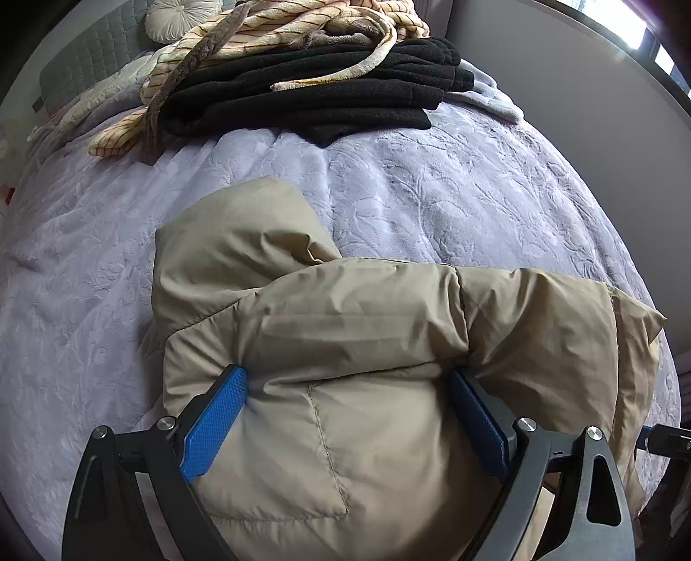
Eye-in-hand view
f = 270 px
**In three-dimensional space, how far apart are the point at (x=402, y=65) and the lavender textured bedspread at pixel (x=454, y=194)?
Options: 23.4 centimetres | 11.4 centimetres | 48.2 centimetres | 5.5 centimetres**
23.4 centimetres

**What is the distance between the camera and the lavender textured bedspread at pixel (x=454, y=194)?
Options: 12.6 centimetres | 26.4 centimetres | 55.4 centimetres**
26.4 centimetres

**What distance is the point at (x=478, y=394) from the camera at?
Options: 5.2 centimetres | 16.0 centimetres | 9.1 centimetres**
9.1 centimetres

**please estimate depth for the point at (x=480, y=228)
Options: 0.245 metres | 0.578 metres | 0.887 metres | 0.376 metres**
0.245 metres

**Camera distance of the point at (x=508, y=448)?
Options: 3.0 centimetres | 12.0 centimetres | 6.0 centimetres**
6.0 centimetres

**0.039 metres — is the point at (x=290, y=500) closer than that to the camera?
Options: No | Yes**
No

